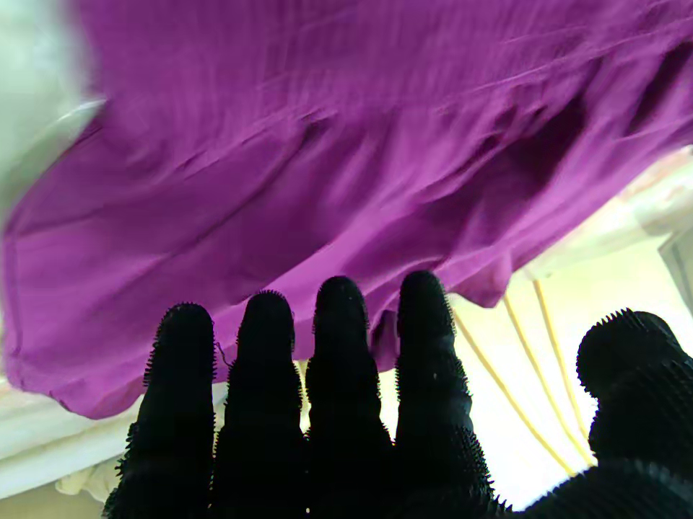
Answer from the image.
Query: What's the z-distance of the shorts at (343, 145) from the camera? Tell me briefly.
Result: Depth: 5.7 inches.
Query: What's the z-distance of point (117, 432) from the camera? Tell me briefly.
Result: Depth: 20.1 inches.
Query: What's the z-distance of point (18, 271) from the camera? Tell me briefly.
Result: Depth: 6.0 inches.
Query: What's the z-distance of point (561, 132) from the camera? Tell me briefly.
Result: Depth: 6.8 inches.
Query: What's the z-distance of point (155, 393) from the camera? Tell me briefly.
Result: Depth: 3.6 inches.
